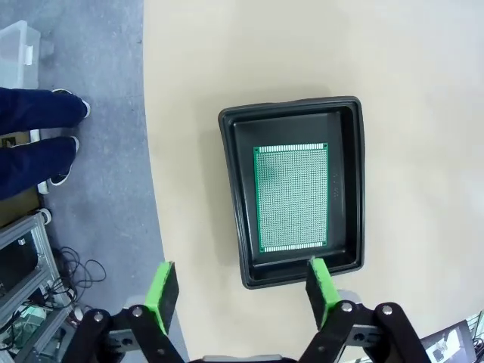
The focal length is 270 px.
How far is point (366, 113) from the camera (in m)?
0.272
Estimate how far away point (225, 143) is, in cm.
24.3
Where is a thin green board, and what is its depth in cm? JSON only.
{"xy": [291, 173], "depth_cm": 28.3}
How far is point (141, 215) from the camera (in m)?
1.194
